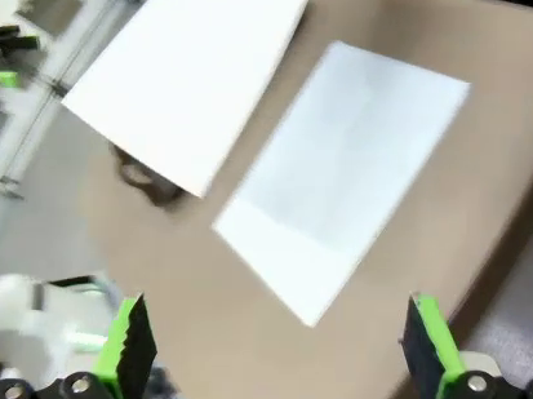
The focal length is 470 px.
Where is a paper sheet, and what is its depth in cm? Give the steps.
Position in the image: (327, 184)
Endpoints: (263, 279), (404, 63)
Span in the image = √((404 − 263)² + (279 − 63)²) = 258 px
Real span ≈ 29.6 cm
Distance = focal length × real span ÷ span in the image = 470 × 29.6 ÷ 258 = 53.9 cm
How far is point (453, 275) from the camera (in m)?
0.380
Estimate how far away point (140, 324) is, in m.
0.127
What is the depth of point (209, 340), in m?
0.528
